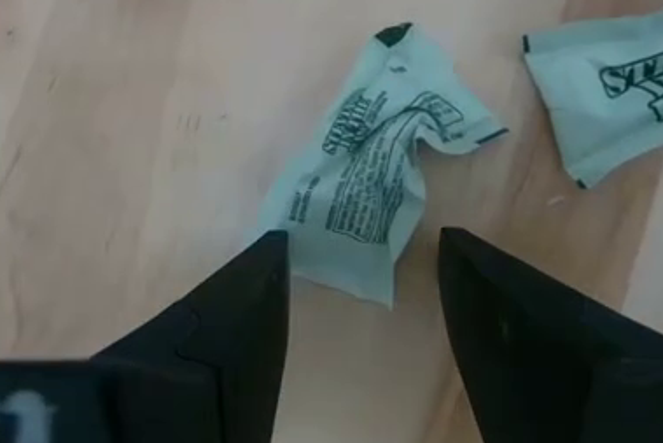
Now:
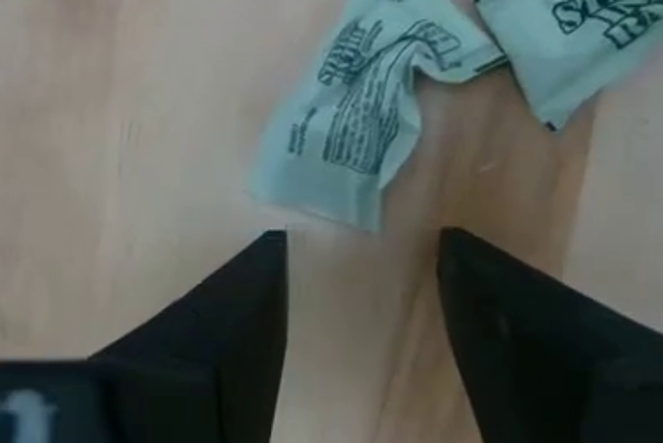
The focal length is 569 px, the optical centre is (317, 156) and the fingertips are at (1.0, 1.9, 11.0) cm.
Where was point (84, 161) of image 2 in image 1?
[130, 154]
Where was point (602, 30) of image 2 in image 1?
[646, 101]
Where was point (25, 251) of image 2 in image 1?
[51, 244]
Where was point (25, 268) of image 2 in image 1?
[52, 261]
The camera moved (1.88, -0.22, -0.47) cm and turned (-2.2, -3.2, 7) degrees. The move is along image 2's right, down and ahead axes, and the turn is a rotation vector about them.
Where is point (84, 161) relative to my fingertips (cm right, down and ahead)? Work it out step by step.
Match in image 1: (130, 154)
Lens distortion: small
With the camera's turn undone = (130, 154) rotated by (2.2, 3.2, -7) degrees = (164, 153)
Disparity in x = 164 - 84 = 80 px
Pixels from centre = 164 - 317 = -153 px
Depth = (focal length * move right - pixels from centre * move ahead) / disparity = (569 * 1.88 - (-153) * (-0.47)) / 80 = (1069.72 - 71.91) / 80 = 997.81 / 80 = 12.5 cm
Right of the camera = (x - centre x) * depth / focal length = (84 - 317) * 12.5 / 569 = -5.1 cm
Down from the camera = (y - centre y) * depth / focal length = (161 - 156) * 12.5 / 569 = 0.1 cm
Offset = (right, down, depth) - fingertips = (-5.1, 0.1, 12.5) - (1.0, 1.9, 11.0) = (-6.1, -1.8, 1.5) cm
Between the fingers? no
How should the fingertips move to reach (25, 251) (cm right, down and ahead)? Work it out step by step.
Match in image 1: (51, 244)
Lens distortion: small
With the camera's turn undone = (51, 244) rotated by (2.2, 3.2, -7) degrees = (101, 249)
Disparity in x = 101 - 25 = 76 px
Pixels from centre = 101 - 317 = -216 px
Depth = (focal length * move right - pixels from centre * move ahead) / disparity = (569 * 1.88 - (-216) * (-0.47)) / 76 = (1069.72 - 101.52) / 76 = 968.2 / 76 = 12.7 cm
Right of the camera = (x - centre x) * depth / focal length = (25 - 317) * 12.7 / 569 = -6.5 cm
Down from the camera = (y - centre y) * depth / focal length = (251 - 156) * 12.7 / 569 = 2.1 cm
Offset = (right, down, depth) - fingertips = (-6.5, 2.1, 12.7) - (1.0, 1.9, 11.0) = (-7.5, 0.2, 1.7) cm
Between the fingers? no
